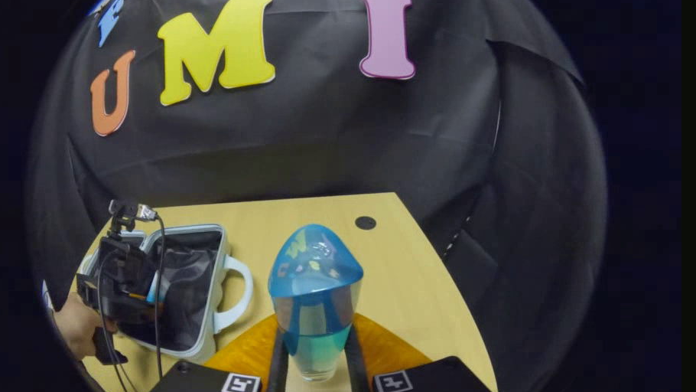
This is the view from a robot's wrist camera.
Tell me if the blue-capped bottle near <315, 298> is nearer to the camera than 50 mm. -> no
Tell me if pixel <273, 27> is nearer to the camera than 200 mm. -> no
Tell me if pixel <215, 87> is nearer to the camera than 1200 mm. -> yes
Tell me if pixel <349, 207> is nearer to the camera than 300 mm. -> no
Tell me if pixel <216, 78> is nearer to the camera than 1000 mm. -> yes
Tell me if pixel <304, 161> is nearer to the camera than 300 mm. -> no
